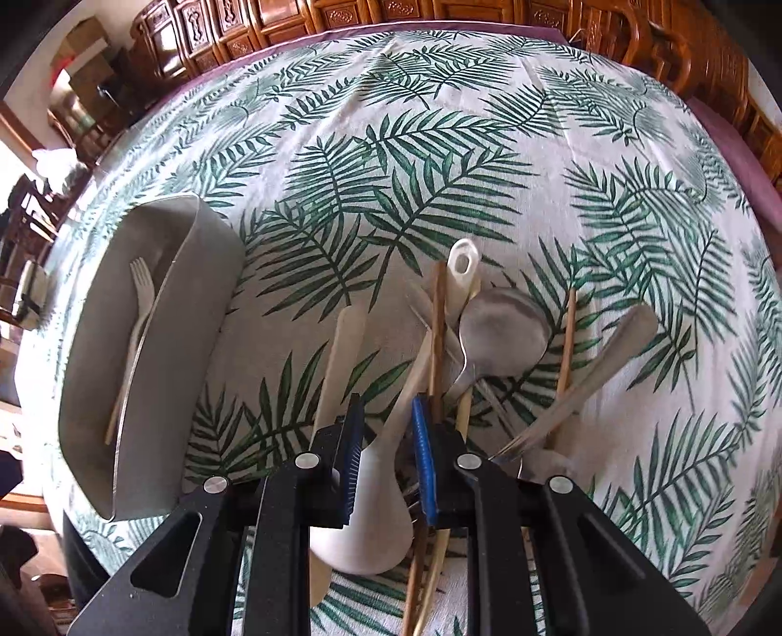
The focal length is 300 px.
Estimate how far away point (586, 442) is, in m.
0.115
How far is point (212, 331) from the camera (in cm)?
16.1
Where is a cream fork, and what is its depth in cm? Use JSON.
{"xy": [142, 279], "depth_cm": 18.0}
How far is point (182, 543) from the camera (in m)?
0.044
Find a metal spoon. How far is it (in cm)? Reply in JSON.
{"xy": [503, 329], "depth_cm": 12.8}
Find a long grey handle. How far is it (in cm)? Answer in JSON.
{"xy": [620, 347], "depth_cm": 11.7}
